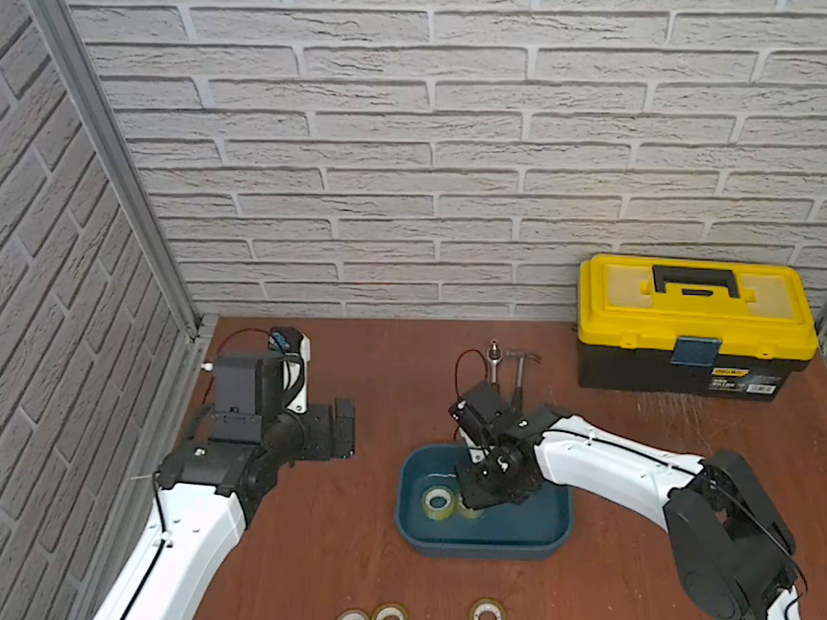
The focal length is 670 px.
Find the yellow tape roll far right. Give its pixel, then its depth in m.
(438, 514), 0.981 m
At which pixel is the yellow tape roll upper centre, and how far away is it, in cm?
(487, 614), 88.5 cm
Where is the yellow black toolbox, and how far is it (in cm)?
(730, 328), 100.6 cm
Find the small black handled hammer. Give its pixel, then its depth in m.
(523, 356), 1.175 m
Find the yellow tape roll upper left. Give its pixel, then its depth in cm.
(390, 619), 88.1 cm
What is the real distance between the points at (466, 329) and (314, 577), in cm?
52.5
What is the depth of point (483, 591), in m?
0.910
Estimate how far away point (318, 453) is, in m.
0.738
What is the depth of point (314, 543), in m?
0.964
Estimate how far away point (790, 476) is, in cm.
104.4
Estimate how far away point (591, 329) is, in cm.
101.7
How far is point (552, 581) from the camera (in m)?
0.925
